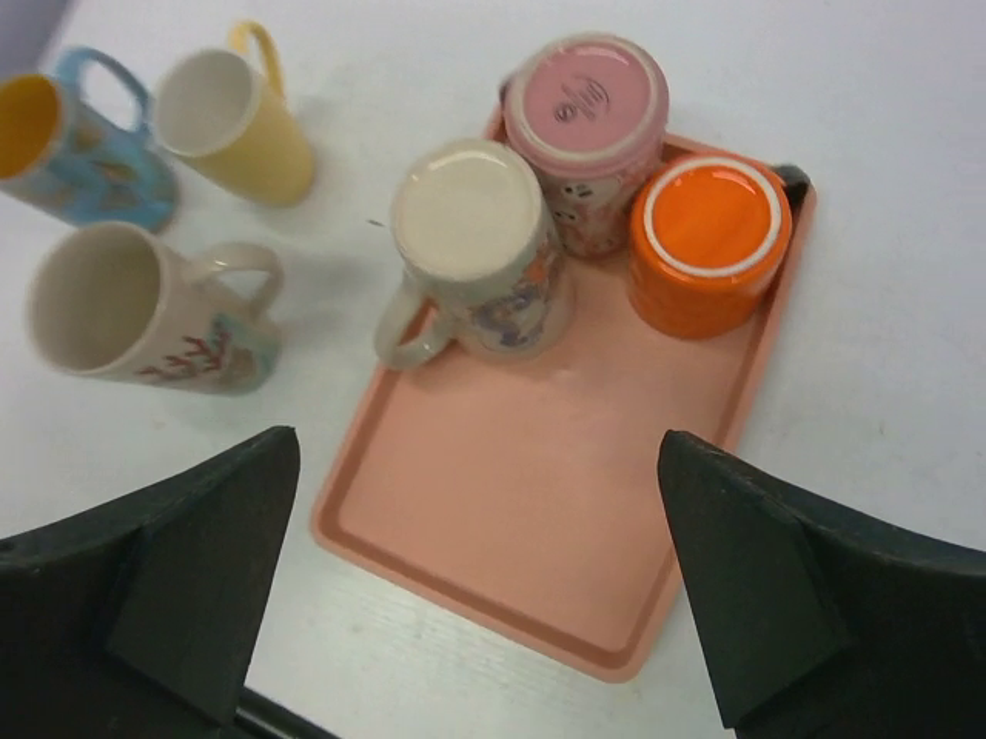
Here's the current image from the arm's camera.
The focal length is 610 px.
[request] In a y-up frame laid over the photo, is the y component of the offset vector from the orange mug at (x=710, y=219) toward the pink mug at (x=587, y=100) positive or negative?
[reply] positive
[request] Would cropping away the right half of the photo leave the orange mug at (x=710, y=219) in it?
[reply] no
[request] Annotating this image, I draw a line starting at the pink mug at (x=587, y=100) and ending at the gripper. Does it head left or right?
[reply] left
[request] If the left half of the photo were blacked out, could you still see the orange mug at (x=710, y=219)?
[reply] yes
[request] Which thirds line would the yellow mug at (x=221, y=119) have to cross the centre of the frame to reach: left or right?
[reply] right
